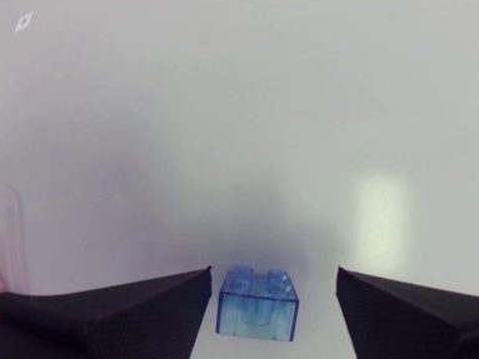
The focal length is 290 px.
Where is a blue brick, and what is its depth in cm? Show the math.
Pixel: (258, 303)
Edge pixels: (219, 299), (296, 308)
Apparent span = √((296 − 219)² + (308 − 299)²) = 78 px
Actual span ≈ 2.9 cm
Distance = focal length × actual span / apparent span = 290 × 2.9 / 78 = 10.8 cm
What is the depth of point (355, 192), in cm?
13.7
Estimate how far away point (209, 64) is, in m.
0.131
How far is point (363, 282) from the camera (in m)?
0.088
